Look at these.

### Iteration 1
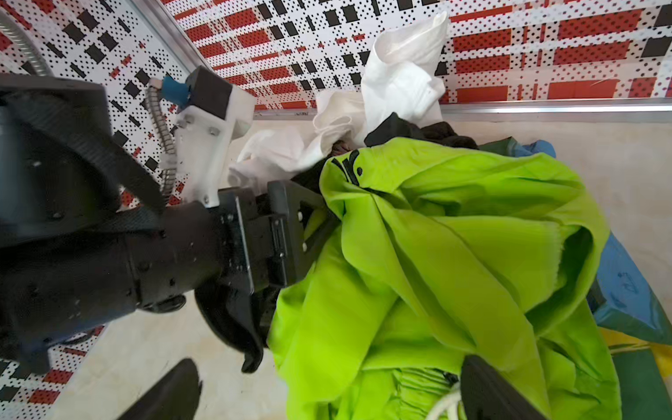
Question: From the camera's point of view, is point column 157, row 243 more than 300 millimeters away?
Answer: No

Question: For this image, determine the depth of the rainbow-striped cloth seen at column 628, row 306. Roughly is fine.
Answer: 227 millimeters

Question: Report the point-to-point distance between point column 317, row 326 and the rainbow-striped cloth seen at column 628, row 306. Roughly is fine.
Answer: 234 millimeters


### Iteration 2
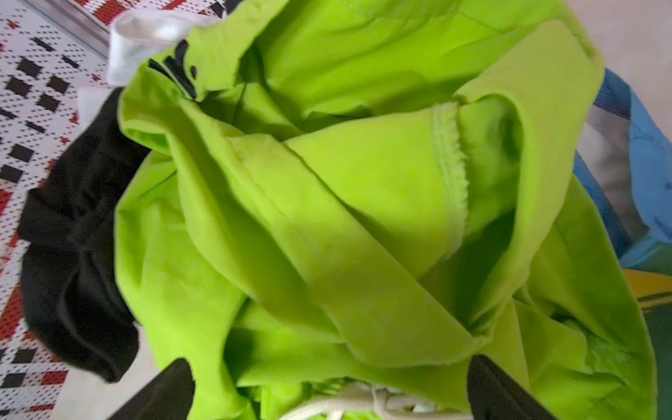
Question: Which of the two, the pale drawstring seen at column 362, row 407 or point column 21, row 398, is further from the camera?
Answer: Point column 21, row 398

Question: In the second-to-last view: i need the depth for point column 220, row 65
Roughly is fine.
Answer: 609 millimeters

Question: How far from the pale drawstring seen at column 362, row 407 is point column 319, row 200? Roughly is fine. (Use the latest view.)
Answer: 82 millimeters

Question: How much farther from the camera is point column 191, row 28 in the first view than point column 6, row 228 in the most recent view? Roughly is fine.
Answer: 134 millimeters

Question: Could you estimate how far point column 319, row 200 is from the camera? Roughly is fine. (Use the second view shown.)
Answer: 108 millimeters

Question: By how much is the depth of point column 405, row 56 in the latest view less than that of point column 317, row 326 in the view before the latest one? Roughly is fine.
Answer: 50 millimeters

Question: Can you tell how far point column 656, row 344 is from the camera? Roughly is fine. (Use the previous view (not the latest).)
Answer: 224 millimeters

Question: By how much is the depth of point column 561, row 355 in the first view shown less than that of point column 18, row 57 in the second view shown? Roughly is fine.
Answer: 194 millimeters

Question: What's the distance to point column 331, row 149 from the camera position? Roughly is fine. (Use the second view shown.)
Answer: 110 millimeters

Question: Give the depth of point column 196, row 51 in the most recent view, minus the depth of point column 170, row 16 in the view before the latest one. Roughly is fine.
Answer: -387 millimeters

